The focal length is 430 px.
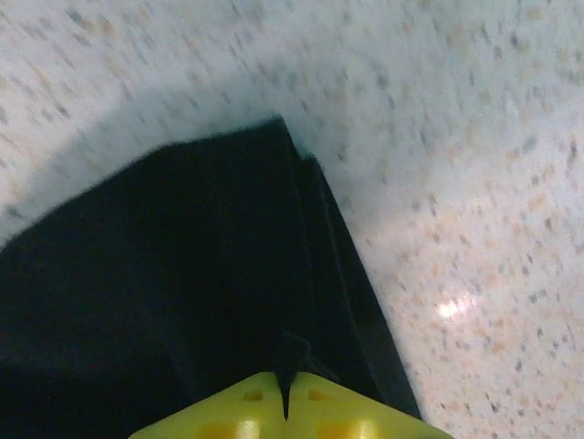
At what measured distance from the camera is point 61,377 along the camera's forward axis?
0.130 m

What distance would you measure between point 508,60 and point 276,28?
0.201ft

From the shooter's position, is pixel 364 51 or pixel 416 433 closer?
pixel 416 433

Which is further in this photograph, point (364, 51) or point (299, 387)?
point (364, 51)

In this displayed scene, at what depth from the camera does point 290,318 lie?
0.125 meters

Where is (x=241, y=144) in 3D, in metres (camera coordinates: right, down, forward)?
(-0.014, -0.021, 0.120)

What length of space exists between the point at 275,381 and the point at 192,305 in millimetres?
51

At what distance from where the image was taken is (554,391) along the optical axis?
0.139 meters

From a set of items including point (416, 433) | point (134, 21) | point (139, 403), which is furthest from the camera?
point (139, 403)

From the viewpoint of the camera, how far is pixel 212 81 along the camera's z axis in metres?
0.115

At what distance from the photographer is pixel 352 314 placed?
12.7 centimetres

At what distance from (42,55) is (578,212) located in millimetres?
156

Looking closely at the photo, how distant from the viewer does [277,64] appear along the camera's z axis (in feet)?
0.374

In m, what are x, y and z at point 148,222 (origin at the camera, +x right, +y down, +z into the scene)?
(-0.042, 0.001, 0.124)

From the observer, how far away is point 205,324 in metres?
0.128

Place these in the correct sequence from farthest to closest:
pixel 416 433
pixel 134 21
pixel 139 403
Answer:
pixel 139 403 → pixel 134 21 → pixel 416 433

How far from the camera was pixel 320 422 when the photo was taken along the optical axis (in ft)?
0.222

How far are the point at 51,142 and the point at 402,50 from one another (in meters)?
0.100

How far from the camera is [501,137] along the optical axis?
0.119m

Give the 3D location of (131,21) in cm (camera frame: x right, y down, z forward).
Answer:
(-4.2, -5.2, 11.1)

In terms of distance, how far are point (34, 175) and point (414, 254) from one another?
11.4 centimetres

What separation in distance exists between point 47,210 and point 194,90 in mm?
57

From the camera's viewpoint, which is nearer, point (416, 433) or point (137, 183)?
point (416, 433)
